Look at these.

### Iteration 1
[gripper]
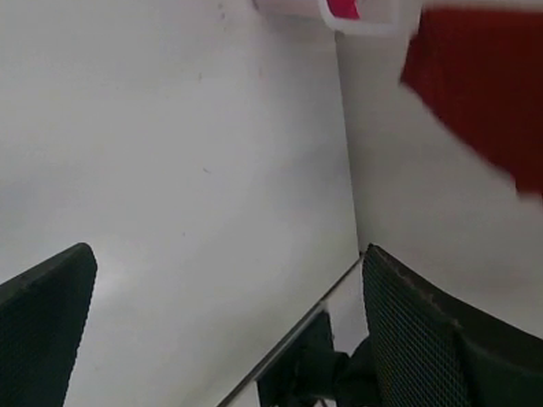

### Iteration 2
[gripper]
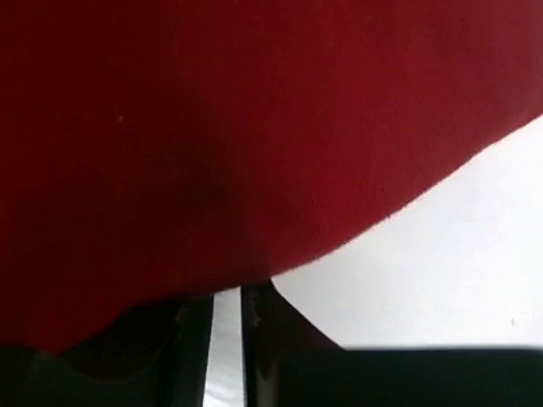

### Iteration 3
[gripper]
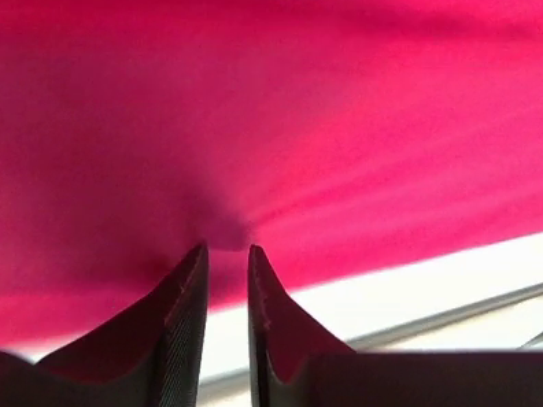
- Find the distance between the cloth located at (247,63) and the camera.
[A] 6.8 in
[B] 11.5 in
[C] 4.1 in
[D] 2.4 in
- C
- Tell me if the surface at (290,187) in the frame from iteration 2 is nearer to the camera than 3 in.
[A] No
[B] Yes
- A
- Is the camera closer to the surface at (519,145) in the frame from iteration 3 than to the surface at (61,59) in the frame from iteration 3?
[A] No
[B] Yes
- A
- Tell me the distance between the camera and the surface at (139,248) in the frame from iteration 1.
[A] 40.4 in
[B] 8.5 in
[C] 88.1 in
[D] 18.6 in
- D
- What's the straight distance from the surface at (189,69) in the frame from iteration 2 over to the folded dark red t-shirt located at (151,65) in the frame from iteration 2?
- 0.3 in
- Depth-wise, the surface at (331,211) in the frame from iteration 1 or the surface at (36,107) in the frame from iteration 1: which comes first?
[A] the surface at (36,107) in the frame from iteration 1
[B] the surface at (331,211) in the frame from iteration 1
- A
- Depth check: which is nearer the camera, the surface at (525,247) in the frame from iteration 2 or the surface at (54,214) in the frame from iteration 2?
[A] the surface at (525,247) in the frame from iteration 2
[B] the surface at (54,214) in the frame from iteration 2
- B
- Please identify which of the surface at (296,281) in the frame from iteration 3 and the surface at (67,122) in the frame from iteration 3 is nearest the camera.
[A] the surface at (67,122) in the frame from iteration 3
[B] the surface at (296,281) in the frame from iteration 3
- A
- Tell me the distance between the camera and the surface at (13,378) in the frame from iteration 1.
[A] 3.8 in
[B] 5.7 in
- A
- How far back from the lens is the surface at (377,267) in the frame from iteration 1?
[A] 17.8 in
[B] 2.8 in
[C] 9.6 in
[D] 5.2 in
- D
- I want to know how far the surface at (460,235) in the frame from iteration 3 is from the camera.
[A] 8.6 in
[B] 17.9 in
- A
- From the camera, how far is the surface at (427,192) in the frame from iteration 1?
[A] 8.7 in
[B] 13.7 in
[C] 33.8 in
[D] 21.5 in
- C
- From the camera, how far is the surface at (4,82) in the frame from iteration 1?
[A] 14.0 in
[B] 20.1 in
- A
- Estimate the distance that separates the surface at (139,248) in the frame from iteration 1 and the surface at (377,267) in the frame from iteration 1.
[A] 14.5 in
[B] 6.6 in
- A
